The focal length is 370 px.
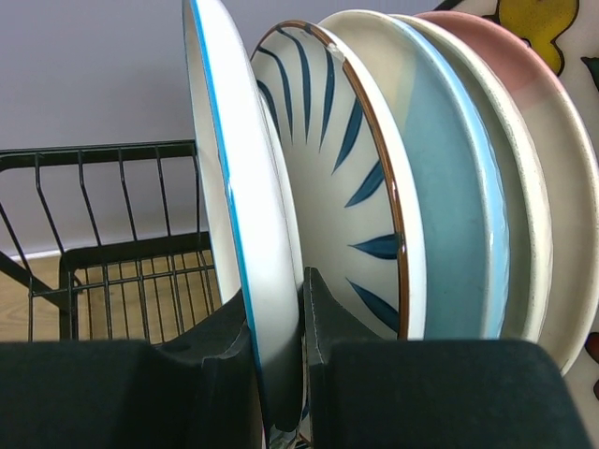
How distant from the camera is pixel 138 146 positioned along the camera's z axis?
245 millimetres

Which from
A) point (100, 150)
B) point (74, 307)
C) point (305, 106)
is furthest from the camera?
point (74, 307)

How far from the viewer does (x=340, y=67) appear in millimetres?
119

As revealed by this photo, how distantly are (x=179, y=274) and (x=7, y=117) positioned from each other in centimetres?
23.9

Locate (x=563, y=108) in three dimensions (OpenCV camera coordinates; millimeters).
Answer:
(88, -39, 122)

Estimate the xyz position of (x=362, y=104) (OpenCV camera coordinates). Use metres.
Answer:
(0.018, -0.036, 0.107)

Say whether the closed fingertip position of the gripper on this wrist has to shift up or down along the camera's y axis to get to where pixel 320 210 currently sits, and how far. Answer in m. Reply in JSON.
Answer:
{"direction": "up", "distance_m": 0.027}

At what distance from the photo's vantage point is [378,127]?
10.3 centimetres

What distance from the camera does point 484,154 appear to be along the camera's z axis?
106 mm

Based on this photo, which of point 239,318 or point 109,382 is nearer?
point 109,382

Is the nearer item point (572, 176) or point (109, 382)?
point (109, 382)

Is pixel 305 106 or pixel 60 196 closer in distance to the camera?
pixel 305 106

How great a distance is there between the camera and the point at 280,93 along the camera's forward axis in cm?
18.1

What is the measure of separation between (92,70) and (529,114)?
9.91 inches

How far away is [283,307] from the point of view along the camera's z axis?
9.2cm

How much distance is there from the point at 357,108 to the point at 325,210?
48 millimetres

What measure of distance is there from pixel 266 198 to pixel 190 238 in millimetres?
350

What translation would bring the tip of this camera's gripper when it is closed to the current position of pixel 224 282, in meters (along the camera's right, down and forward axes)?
(-0.044, 0.016, 0.089)

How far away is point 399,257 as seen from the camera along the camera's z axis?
0.100m

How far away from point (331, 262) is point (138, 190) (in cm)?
27.3

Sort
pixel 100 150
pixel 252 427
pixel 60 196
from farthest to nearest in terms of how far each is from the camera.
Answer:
pixel 60 196, pixel 100 150, pixel 252 427

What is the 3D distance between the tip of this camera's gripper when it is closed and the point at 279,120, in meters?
0.084

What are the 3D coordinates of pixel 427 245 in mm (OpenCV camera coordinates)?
(40, 6, 117)

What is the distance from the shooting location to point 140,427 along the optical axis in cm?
3.6

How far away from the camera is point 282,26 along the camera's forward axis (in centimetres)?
15.6

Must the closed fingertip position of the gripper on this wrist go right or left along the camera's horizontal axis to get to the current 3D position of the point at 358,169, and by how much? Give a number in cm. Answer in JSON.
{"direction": "right", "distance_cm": 2.7}

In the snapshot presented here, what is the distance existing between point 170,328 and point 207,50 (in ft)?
1.257
